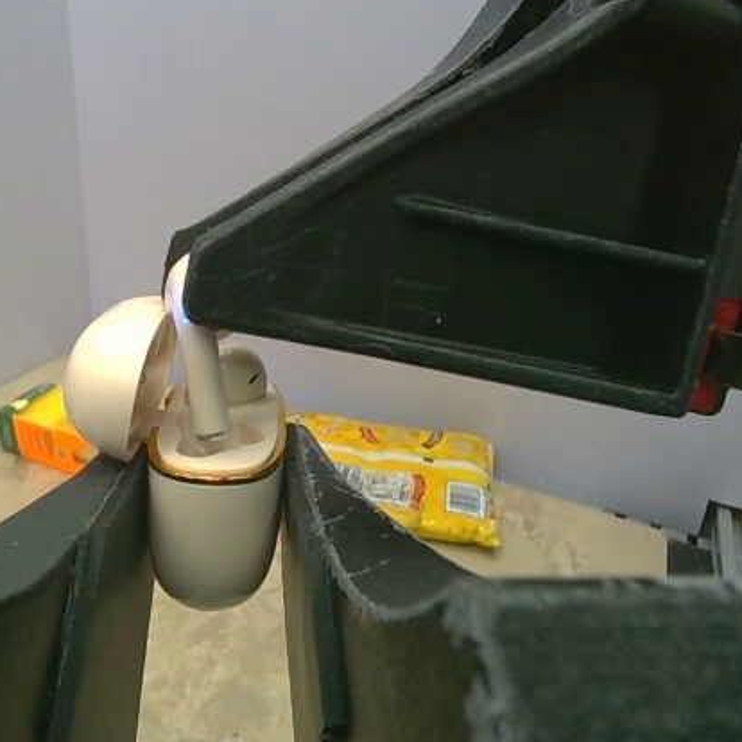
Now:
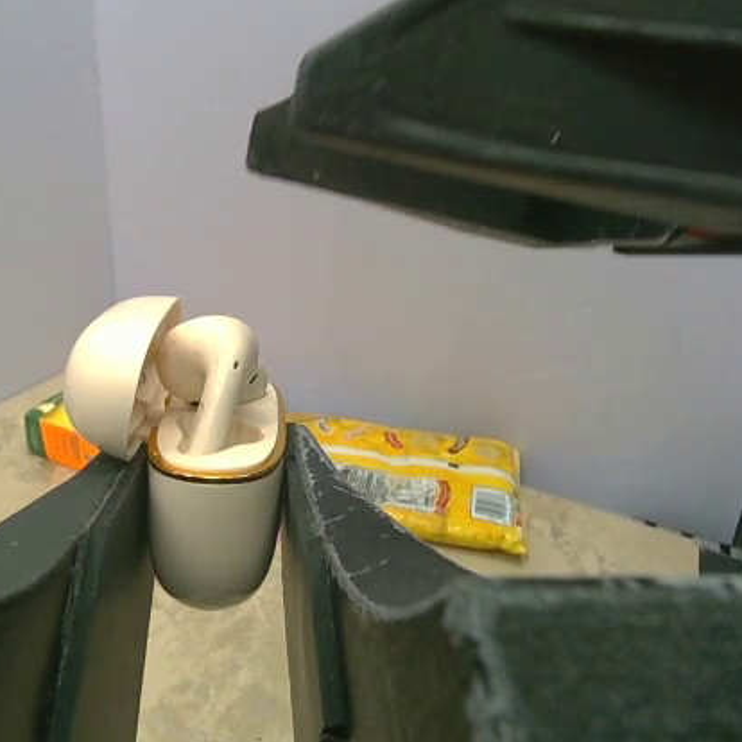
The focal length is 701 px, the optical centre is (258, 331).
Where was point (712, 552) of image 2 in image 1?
[680, 543]
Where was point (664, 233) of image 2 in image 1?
moved
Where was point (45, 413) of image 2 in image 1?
[18, 409]
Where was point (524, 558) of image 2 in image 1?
[497, 551]
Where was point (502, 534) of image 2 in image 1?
[476, 528]
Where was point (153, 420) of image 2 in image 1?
moved
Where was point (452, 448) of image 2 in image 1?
[427, 443]
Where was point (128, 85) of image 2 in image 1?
[102, 78]
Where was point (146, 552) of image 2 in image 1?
on the gripper
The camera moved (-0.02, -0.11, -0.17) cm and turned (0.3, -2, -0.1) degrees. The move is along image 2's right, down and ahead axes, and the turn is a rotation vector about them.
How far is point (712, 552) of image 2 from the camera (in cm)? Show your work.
In image 1: (680, 543)
Lens distortion: small
Without the rotation = (680, 543) rotated by (-0.3, 2, 0.1) degrees = (714, 553)
Parallax in x = 714 - 712 = 2 px, too small to triangulate
Depth by eye ~ 59.4 cm
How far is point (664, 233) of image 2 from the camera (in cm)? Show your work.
In image 1: it moved, so can't triangulate
Depth by eye ~ 13.7 cm
